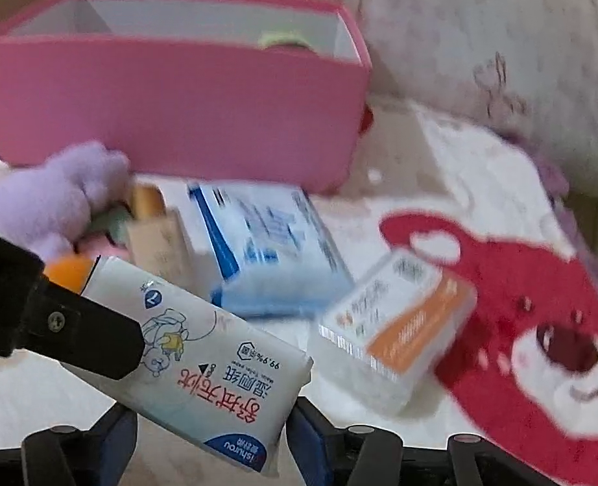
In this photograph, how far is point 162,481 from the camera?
177mm

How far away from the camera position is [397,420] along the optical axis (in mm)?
225

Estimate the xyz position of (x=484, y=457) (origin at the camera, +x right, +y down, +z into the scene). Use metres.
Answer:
(0.038, 0.040, 0.083)

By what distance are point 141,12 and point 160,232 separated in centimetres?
31.2

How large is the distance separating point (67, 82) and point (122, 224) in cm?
11.1

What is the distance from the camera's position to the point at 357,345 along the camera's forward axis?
0.224 m

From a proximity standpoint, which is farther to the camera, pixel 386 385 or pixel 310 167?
pixel 310 167

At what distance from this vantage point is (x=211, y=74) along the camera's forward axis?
30.5cm

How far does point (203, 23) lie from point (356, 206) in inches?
10.37

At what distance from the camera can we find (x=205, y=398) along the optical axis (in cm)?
12.6

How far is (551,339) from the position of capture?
0.924 feet

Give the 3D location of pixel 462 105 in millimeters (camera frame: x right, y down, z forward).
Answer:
(189, -157, 516)

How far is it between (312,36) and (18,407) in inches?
17.23

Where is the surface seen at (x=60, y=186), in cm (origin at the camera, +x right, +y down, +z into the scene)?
(-14.9, -3.9, 27.9)

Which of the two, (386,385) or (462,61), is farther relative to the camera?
(462,61)

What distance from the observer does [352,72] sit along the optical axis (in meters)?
0.305

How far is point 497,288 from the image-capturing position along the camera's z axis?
312mm

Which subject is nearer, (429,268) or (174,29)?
(429,268)

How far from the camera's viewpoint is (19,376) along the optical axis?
20.2 cm

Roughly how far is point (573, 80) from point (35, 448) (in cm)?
59.9

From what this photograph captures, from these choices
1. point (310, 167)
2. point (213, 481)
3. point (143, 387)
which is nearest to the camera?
point (143, 387)

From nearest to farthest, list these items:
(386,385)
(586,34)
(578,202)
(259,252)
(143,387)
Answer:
(143,387)
(386,385)
(259,252)
(586,34)
(578,202)

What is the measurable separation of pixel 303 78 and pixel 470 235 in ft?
0.556
